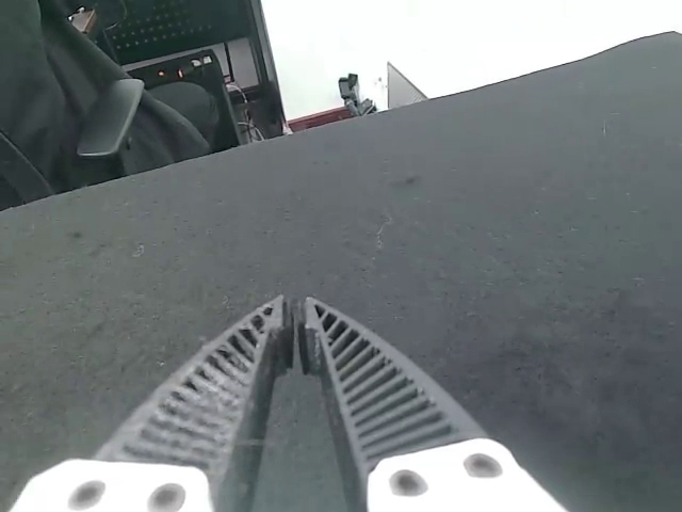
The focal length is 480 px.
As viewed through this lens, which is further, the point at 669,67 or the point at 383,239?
the point at 669,67

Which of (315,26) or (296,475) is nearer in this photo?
(296,475)

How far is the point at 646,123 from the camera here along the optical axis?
37.3cm

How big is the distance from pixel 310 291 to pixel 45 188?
571 mm

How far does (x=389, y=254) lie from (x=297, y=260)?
59 mm

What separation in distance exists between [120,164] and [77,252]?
552 millimetres

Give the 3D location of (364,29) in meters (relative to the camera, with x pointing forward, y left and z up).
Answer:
(1.661, -0.104, 0.756)

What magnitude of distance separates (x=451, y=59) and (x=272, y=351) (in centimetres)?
122.6

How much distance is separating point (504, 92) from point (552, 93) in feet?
0.131

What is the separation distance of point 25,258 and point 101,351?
12.8cm

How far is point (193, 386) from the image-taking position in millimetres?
106

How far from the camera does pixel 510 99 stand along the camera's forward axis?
42.6 cm

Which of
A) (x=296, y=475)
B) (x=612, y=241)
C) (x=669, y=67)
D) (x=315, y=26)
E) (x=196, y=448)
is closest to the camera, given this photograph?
(x=196, y=448)

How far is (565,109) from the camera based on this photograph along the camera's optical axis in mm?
403

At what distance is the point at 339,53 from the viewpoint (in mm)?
1778

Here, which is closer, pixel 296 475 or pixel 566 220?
pixel 296 475

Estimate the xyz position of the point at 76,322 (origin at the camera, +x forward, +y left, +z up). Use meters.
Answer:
(0.298, 0.159, -0.045)

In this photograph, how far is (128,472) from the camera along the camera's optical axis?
0.079 metres

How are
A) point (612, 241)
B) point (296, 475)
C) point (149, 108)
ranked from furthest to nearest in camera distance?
point (149, 108), point (612, 241), point (296, 475)

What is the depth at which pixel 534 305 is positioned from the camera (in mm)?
263

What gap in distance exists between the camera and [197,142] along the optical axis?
3.659 ft

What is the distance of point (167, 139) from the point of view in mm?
1049

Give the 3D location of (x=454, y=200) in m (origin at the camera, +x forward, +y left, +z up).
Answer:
(0.336, -0.084, 0.035)
